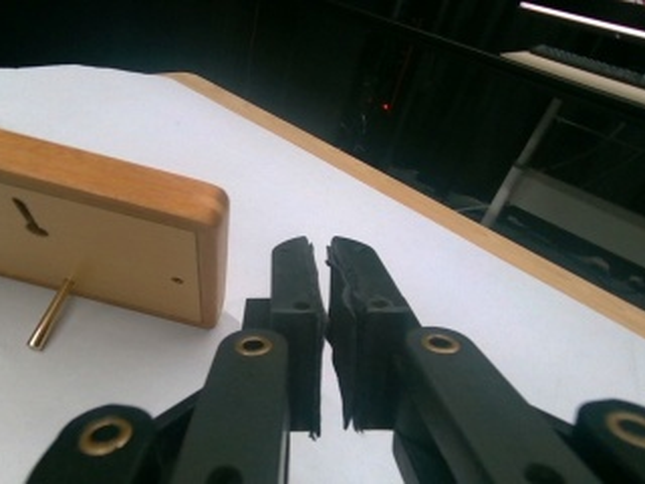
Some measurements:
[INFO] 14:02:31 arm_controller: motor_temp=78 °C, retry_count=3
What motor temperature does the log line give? 78 °C
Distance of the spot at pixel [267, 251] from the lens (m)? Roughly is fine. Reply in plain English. Estimated at 0.34 m.
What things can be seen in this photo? A black gripper, a white table with a wood-coloured edge, a wooden-framed object with a brass-coloured rod, a small red light, and what looks like a keyboard in the background.
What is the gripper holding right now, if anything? Nothing
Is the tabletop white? Yes, it is white
